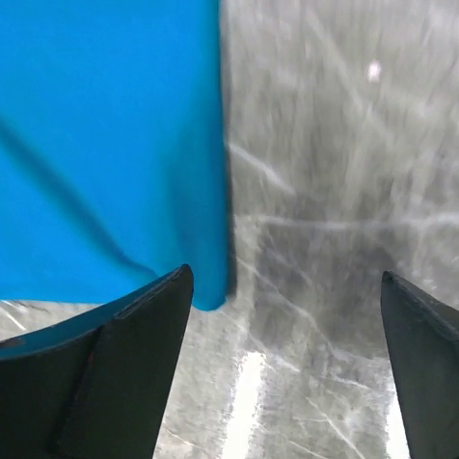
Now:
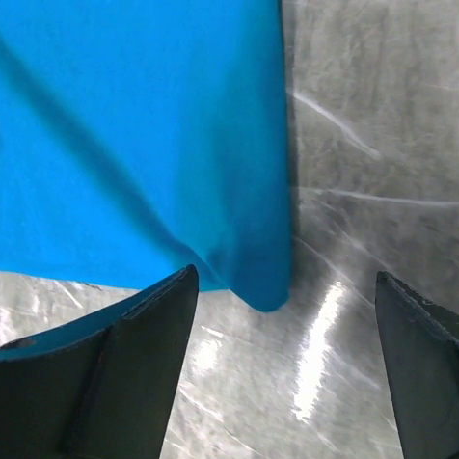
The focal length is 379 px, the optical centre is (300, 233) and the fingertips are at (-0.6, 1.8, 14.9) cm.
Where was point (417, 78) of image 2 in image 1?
[318, 137]
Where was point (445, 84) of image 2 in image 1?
[337, 142]
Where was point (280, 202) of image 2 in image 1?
[220, 227]
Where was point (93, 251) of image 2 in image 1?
[51, 271]
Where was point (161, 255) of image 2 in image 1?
[117, 272]
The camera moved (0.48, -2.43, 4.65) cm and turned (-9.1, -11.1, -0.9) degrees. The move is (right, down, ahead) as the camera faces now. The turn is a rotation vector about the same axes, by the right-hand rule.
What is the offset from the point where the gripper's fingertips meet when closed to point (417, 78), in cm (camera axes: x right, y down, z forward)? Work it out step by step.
Same point in image 1: (318, 137)
Lens distortion: small
Without the rotation = (318, 137) rotated by (9.1, 11.1, 0.9) degrees = (399, 66)
Parallax in x = 399 - 417 = -18 px
Pixels from centre = 399 - 300 = 99 px
Depth = (focal length * move right - pixels from centre * move ahead) / parallax = (379 * 0.48 - 99 * 4.65) / (-18) = (181.92 - 460.35) / (-18) = -278.43 / (-18) = 15.5 cm
Right of the camera = (x - centre x) * depth / focal length = (417 - 300) * 15.5 / 379 = 4.8 cm
Down from the camera = (y - centre y) * depth / focal length = (78 - 233) * 15.5 / 379 = -6.3 cm
From the fingertips = (right, down, depth) - fingertips = (4.8, -6.3, 15.5) - (-0.6, 1.8, 14.9) = (5.4, -8.1, 0.6) cm
Between the fingers? no
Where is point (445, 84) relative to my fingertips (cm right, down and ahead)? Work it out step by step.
Same point in image 1: (337, 142)
Lens distortion: small
Without the rotation = (337, 142) rotated by (9.1, 11.1, 0.9) degrees = (420, 71)
Parallax in x = 420 - 445 = -25 px
Pixels from centre = 420 - 300 = 120 px
Depth = (focal length * move right - pixels from centre * move ahead) / parallax = (379 * 0.48 - 120 * 4.65) / (-25) = (181.92 - 558) / (-25) = -376.08 / (-25) = 15.0 cm
Right of the camera = (x - centre x) * depth / focal length = (445 - 300) * 15.0 / 379 = 5.7 cm
Down from the camera = (y - centre y) * depth / focal length = (84 - 233) * 15.0 / 379 = -5.9 cm
From the fingertips = (right, down, depth) - fingertips = (5.7, -5.9, 15.0) - (-0.6, 1.8, 14.9) = (6.3, -7.7, 0.1) cm
Between the fingers? no
